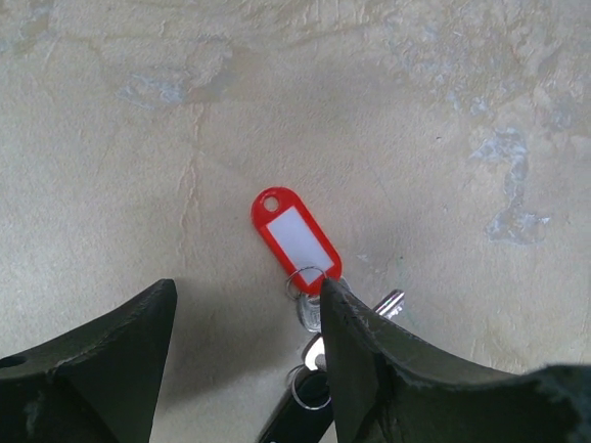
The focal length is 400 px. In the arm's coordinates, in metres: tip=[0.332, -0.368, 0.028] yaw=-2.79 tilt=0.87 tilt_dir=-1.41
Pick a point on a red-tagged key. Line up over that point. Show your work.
Red-tagged key: at (282, 219)
Spot straight below the gripper: (241, 284)
Error right in the image ≈ 0.016 m
Error up in the image ≈ 0.027 m
Image right, in the arm's axes = (cos(yaw), sin(yaw)) = (cos(-2.79), sin(-2.79)) = (-0.939, -0.344)
Image up, in the arm's axes = (-sin(yaw), cos(yaw)) = (0.344, -0.939)
Move = error right · image right + error up · image up = 0.016 · (-0.939, -0.344) + 0.027 · (0.344, -0.939) = (-0.006, -0.031) m
New position = tip + move = (0.332, -0.368) + (-0.006, -0.031) = (0.326, -0.399) m
Length of the move = √((-0.006)² + (-0.031)²) = 0.032 m
Lined up already (within 0.02 m)? 0.032 ≥ 0.02, so no
